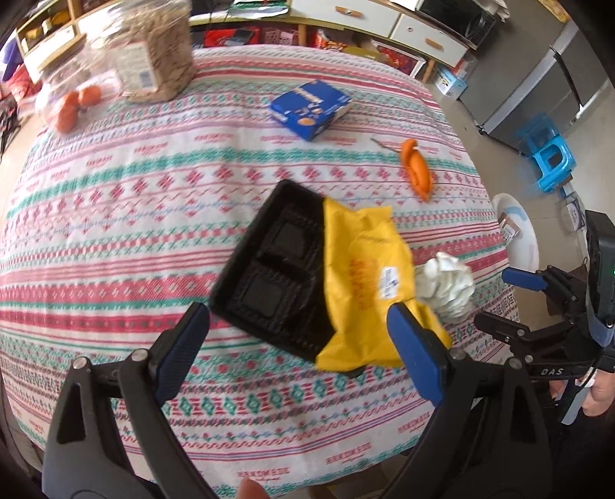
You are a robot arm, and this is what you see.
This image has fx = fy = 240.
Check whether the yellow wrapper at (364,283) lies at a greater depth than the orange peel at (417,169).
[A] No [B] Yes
A
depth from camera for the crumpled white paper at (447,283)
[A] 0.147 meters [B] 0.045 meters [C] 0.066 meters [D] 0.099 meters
A
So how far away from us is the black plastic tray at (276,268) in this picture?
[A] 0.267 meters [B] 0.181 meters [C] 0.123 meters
B
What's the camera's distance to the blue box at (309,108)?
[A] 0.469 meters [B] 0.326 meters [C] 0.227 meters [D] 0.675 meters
C
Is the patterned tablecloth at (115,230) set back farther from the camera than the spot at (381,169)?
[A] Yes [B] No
B
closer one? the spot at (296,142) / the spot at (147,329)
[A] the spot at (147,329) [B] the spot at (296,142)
A
